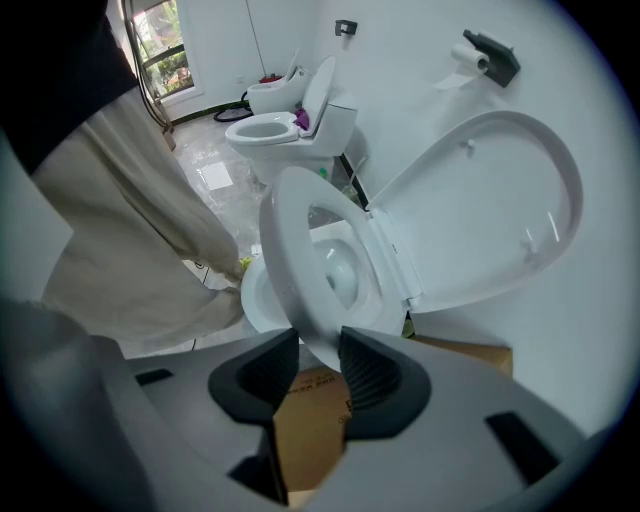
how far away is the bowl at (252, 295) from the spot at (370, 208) Around 48.2cm
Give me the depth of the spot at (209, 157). Around 112.1cm
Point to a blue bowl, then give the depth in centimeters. I'd need a view that shows the blue bowl, and this one doesn't.
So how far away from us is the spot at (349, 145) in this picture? Around 104.3cm
